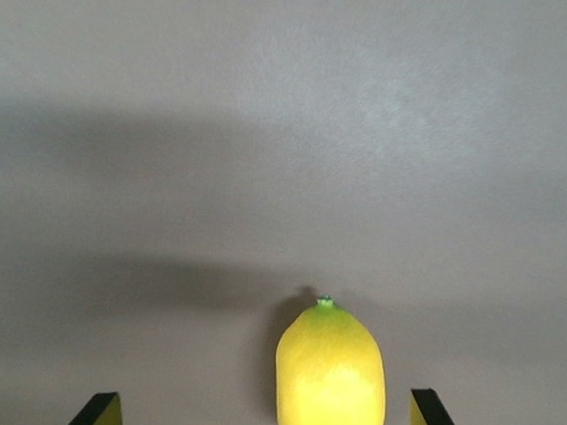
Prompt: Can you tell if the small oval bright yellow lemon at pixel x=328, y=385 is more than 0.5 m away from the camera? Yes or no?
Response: no

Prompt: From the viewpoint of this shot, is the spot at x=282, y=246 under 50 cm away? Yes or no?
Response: yes

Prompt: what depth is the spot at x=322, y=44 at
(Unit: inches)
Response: Close to 10.3 in.

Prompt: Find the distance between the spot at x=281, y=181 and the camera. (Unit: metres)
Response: Roughly 0.274 m from the viewpoint.

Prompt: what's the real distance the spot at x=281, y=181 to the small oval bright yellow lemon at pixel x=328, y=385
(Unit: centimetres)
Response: Roughly 11.1 cm.

